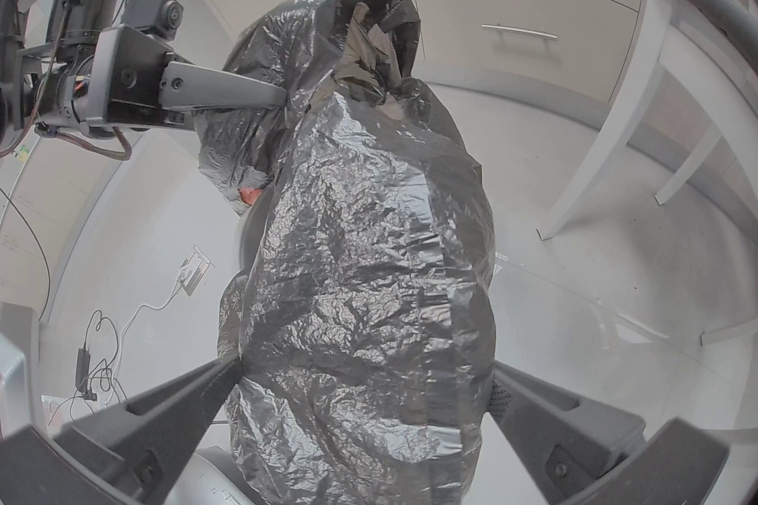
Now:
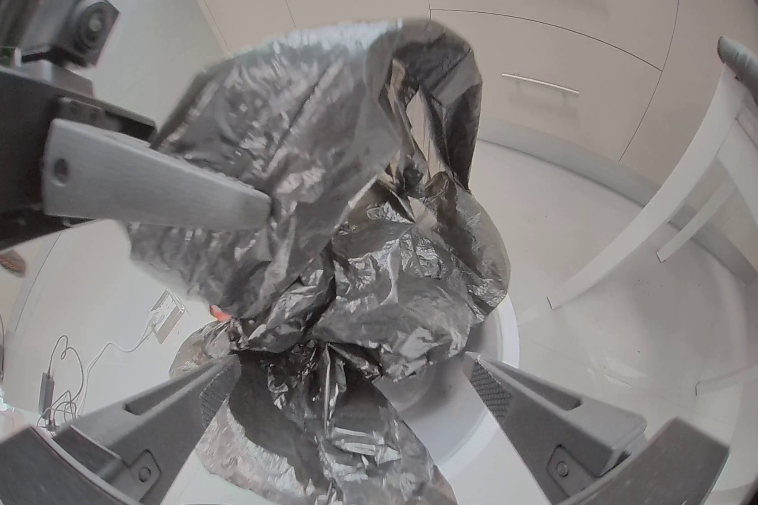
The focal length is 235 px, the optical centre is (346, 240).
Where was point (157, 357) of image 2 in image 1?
[187, 309]
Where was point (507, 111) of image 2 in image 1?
[494, 60]
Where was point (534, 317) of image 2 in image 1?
[523, 246]
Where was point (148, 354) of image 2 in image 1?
[178, 307]
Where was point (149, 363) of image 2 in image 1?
[180, 315]
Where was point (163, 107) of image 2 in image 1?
hidden
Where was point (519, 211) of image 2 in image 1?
[510, 152]
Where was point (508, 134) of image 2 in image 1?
[499, 83]
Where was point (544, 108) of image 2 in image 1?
[527, 54]
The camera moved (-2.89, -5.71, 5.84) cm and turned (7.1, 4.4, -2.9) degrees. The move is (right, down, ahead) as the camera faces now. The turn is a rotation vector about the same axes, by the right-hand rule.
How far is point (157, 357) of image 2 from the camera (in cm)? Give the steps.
Match in image 1: (187, 309)
Lens distortion: too large to triangulate
Depth ≈ 44.4 cm
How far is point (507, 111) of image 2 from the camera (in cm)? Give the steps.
Match in image 1: (494, 60)
Lens distortion: too large to triangulate
Depth ≈ 40.7 cm
